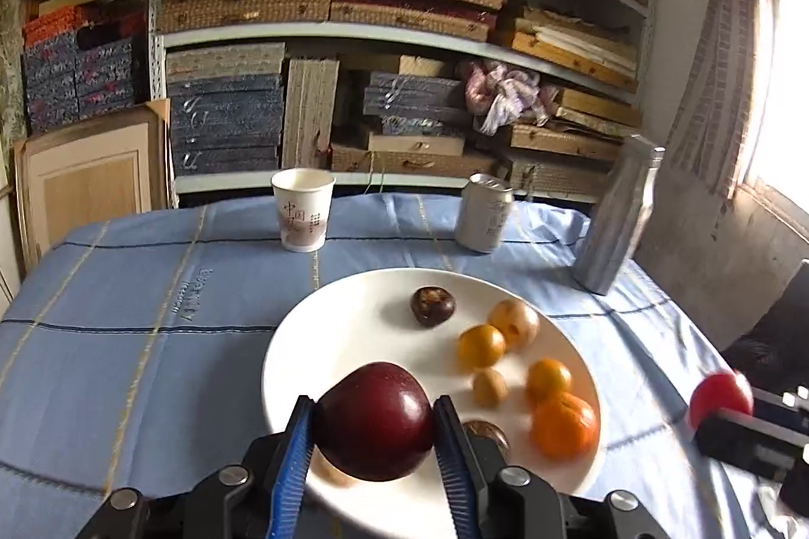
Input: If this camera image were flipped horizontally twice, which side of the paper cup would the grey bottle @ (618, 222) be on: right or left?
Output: right
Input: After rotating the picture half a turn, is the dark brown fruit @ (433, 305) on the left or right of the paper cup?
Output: left
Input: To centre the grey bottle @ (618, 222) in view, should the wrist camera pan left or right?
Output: right
